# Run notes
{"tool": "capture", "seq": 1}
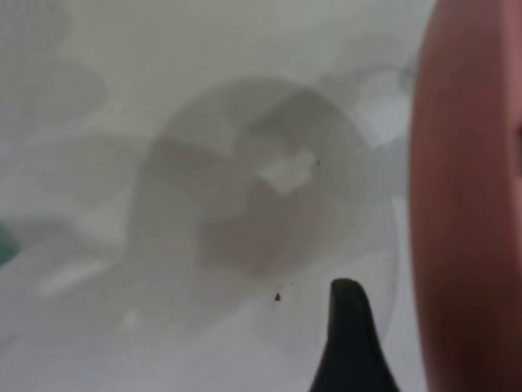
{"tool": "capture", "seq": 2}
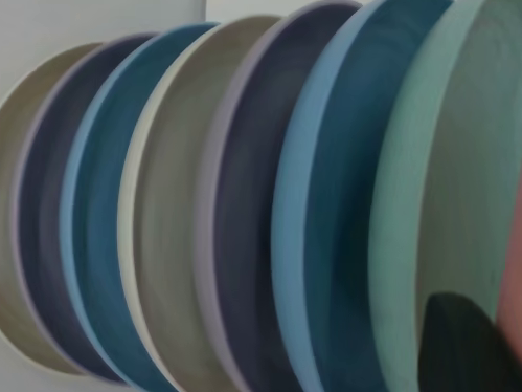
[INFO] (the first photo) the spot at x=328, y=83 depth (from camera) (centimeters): 34
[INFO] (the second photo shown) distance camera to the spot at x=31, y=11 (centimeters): 32
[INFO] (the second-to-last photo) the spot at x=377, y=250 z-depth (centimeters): 35
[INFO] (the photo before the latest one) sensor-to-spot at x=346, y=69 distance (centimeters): 35
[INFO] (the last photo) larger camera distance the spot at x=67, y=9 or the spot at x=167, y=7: spot at x=167, y=7
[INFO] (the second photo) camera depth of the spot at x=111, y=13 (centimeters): 36
